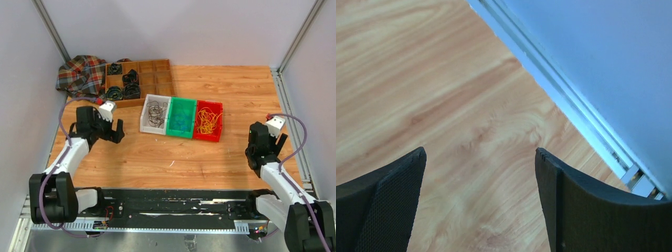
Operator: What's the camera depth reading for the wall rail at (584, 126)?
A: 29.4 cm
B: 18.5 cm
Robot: A
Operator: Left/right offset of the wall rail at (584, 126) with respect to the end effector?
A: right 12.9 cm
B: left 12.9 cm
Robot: A
